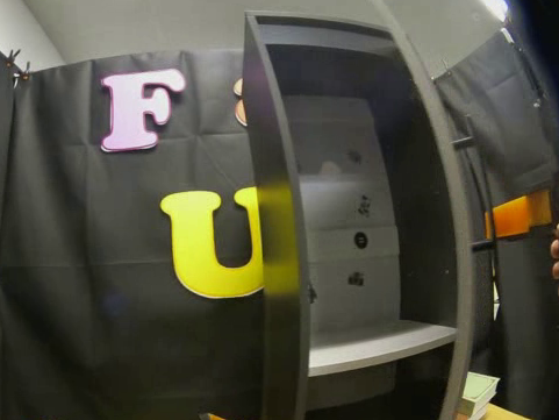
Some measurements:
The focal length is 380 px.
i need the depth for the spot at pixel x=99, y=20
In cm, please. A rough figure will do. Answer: Around 222 cm.
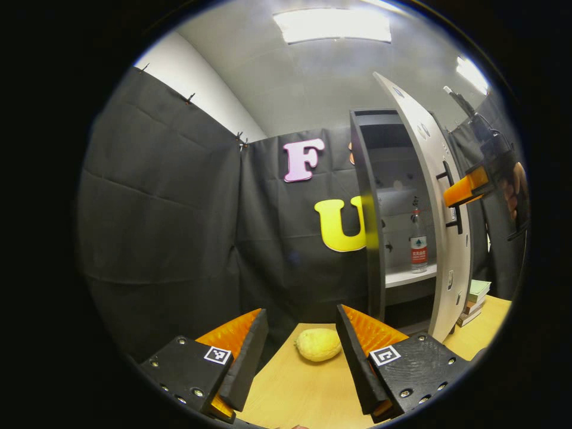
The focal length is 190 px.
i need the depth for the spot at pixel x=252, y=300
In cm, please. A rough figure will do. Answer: Around 100 cm.
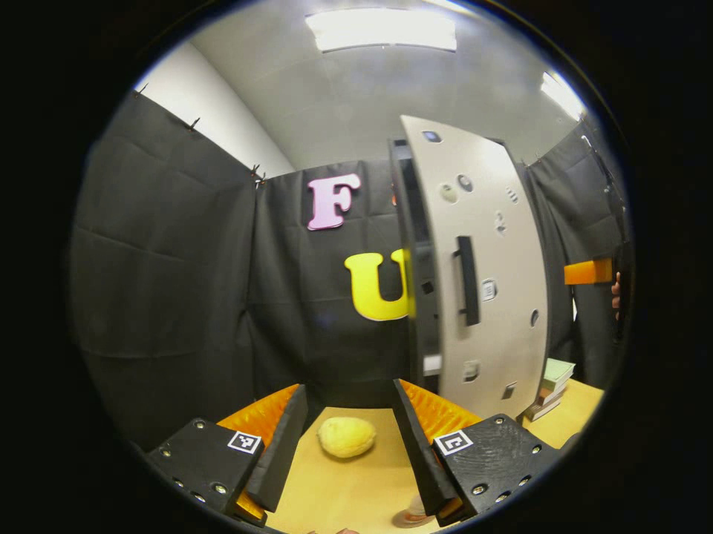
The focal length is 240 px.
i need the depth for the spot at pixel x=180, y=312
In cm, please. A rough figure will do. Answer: Around 71 cm.
